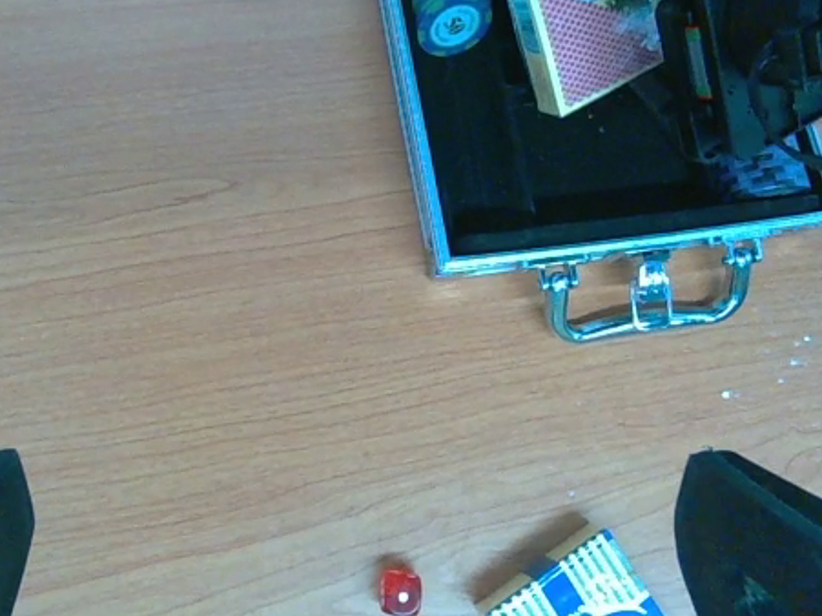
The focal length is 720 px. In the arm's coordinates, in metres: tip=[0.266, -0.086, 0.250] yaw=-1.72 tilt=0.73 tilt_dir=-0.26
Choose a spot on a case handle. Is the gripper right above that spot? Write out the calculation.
Case handle: pixel (653, 314)
Spot straight below the gripper: (301, 463)
Offset right in the image ≈ 0.169 m
Offset up in the image ≈ 0.069 m
Image right, in the arm's axes = (cos(yaw), sin(yaw)) = (cos(-1.72), sin(-1.72)) = (-0.149, -0.989)
Image up, in the arm's axes = (-sin(yaw), cos(yaw)) = (0.989, -0.149)
Move = offset right * image right + offset up * image up = 0.169 * (-0.149, -0.989) + 0.069 * (0.989, -0.149) = (0.043, -0.177) m
Goal = tip + move = (0.266, -0.086) + (0.043, -0.177) = (0.309, -0.263) m
Distance to move = sqrt(0.043^2 + (-0.177)^2) = 0.182 m
Lined up (within 0.02 m)? 0.182 >= 0.02, so no
